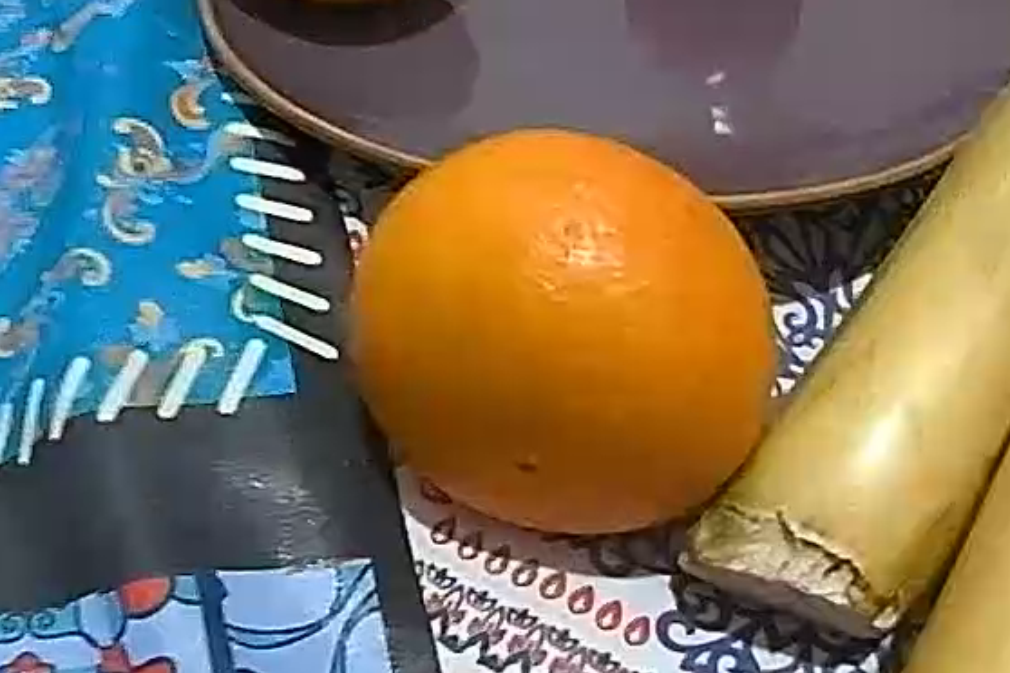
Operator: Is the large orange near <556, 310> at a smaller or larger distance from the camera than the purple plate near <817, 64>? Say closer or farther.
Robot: Closer.
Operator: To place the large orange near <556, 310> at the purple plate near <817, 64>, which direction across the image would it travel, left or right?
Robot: Right.
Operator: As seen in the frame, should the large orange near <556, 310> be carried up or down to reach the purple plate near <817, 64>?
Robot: Up.
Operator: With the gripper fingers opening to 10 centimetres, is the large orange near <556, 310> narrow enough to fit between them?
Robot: Yes.
